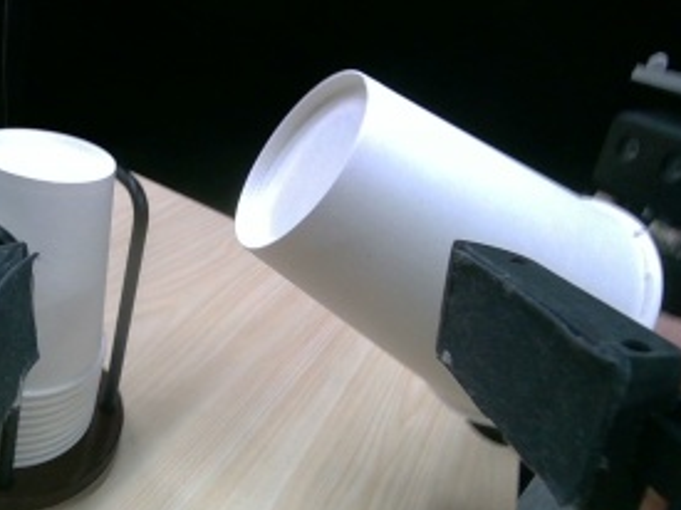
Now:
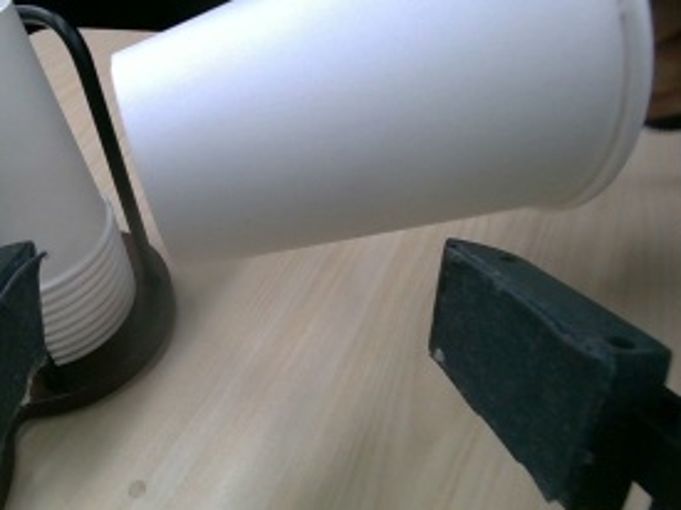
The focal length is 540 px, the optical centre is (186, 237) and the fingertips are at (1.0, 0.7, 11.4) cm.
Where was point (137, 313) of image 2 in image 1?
[90, 435]
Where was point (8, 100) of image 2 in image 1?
[85, 241]
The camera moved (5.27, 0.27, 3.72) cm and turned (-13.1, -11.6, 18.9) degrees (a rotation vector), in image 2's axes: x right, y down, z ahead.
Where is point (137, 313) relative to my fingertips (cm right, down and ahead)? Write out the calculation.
Same point in image 1: (90, 435)
Lens distortion: small
Corrected for the turn = (90, 435) rotated by (13.1, 11.6, -18.9) degrees = (246, 306)
Parallax in x = 246 - 137 = 109 px
Pixels from centre = 246 - 186 = 60 px
Depth = (focal length · move right - pixels from centre · move ahead) / parallax = (540 · 5.27 - 60 · 3.72) / 109 = (2845.8 - 223.2) / 109 = 2622.6 / 109 = 24.1 cm
Right of the camera = (x - centre x) · depth / focal length = (137 - 186) · 24.1 / 540 = -2.2 cm
Down from the camera = (y - centre y) · depth / focal length = (313 - 237) · 24.1 / 540 = 3.4 cm
From the fingertips = (right, down, depth) - fingertips = (-2.2, 3.4, 24.1) - (1.0, 0.7, 11.4) = (-3.2, 2.7, 12.7) cm
Between the fingers? no
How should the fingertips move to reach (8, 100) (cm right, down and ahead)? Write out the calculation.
Same point in image 1: (85, 241)
Lens distortion: small
Corrected for the turn = (85, 241) rotated by (13.1, 11.6, -18.9) degrees = (179, 133)
Parallax in x = 179 - 8 = 171 px
Pixels from centre = 179 - 186 = -7 px
Depth = (focal length · move right - pixels from centre · move ahead) / parallax = (540 · 5.27 - (-7) · 3.72) / 171 = (2845.8 - (-26.04)) / 171 = 2871.84 / 171 = 16.8 cm
Right of the camera = (x - centre x) · depth / focal length = (8 - 186) · 16.8 / 540 = -5.5 cm
Down from the camera = (y - centre y) · depth / focal length = (100 - 237) · 16.8 / 540 = -4.3 cm
From the fingertips = (right, down, depth) - fingertips = (-5.5, -4.3, 16.8) - (1.0, 0.7, 11.4) = (-6.5, -5.0, 5.4) cm
Between the fingers? no
